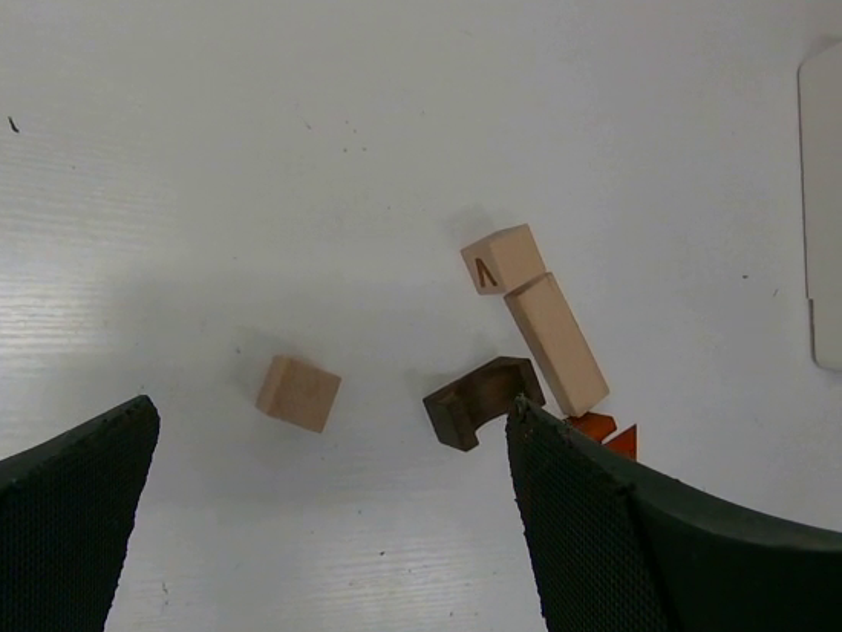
<question>If the arch were moved to the opposite side of the gripper, would it then be to the left of the gripper from the camera's view?</question>
<answer>yes</answer>
<question>Mirror this picture across its horizontal midline: is the pale bar now left or right of centre?</question>
<answer>right</answer>
<question>To push the arch away from the tan cube at (299, 394), should I put my hand on the left or right side of the arch, as seen from the camera?</question>
<answer>left</answer>
<question>Drag the pale bar horizontally toward the nearest side edge of the frame. Which of its sides is at the back, left or right?</question>
<answer>left</answer>
